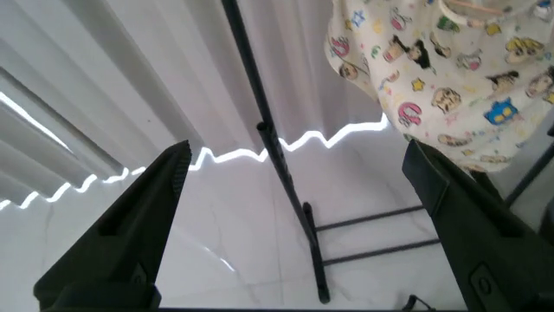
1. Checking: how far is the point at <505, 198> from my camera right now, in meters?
1.069 m
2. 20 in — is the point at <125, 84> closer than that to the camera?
No
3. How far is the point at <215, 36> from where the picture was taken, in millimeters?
939 mm
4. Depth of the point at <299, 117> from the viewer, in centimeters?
133.1 cm
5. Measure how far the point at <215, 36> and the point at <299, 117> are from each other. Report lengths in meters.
0.550 m
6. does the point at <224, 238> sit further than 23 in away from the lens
Yes
